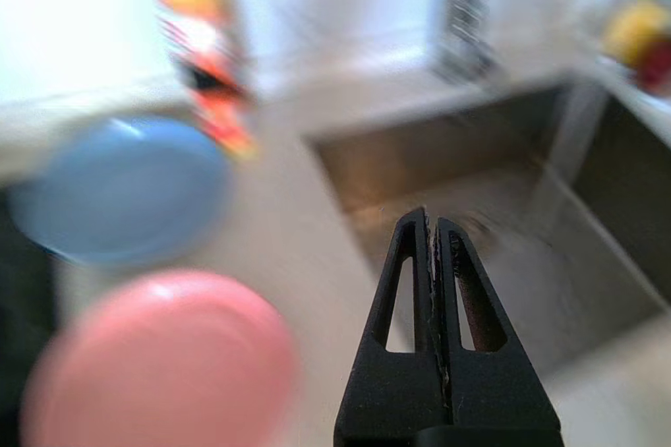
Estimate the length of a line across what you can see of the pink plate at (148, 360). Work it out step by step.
Physical span ≈ 22.8 cm
Edge pixels: (40, 358), (297, 364)
Span in the image = sqrt((297 - 40)^2 + (364 - 358)^2) = 257 px
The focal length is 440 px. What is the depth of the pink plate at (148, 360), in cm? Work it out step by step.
Depth = focal length * physical span / span in the image = 440 * 22.8 / 257 = 39.0 cm
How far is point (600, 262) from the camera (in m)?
0.773
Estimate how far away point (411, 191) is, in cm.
79.4
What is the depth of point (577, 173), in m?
0.835
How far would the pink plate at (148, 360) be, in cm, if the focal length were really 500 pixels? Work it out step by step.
Depth = focal length * physical span / span in the image = 500 * 22.8 / 257 = 44.4 cm
